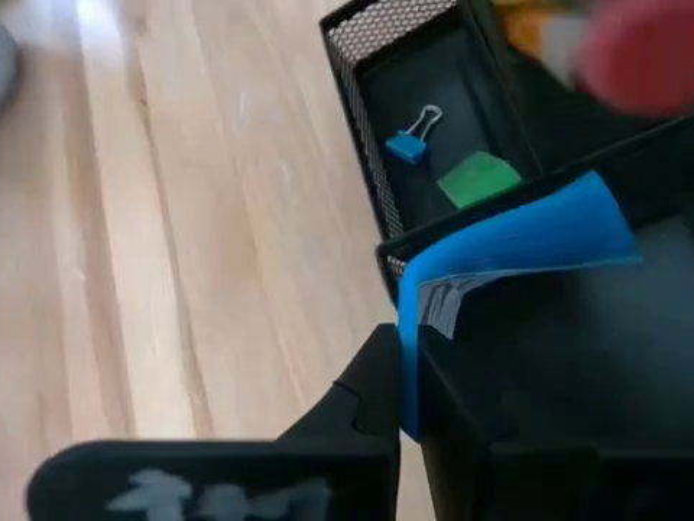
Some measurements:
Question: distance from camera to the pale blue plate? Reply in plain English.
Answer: There isn't a pale blue plate in this view.

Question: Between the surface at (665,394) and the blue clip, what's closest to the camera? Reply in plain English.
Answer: The closer one is the surface at (665,394).

